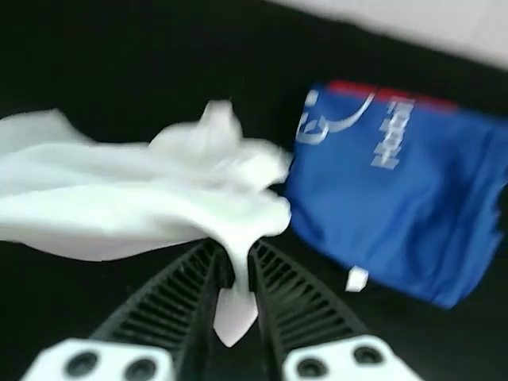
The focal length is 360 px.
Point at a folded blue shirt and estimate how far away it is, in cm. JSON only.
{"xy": [397, 190], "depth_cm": 30.1}
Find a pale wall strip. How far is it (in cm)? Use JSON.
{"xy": [444, 25], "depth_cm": 40.0}
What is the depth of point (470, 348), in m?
0.332
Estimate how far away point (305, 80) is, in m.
0.376
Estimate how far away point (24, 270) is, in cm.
30.2
